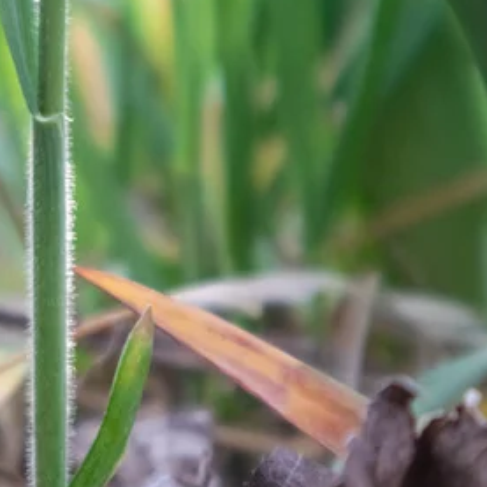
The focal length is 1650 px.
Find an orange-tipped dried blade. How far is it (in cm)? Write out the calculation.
Position in the image: (248, 363)
Endpoints: (76, 268), (357, 429)
Size in pixels = sqrt((357 - 76)^2 + (429 - 268)^2) = 324 px
Physical size: about 5.7 cm
Distance from the camera = focal length * physical size / size in pixels = 1650 * 5.7 / 324 = 29.0 cm
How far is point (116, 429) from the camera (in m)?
0.25
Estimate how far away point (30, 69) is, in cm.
25.4
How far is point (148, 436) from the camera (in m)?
0.36
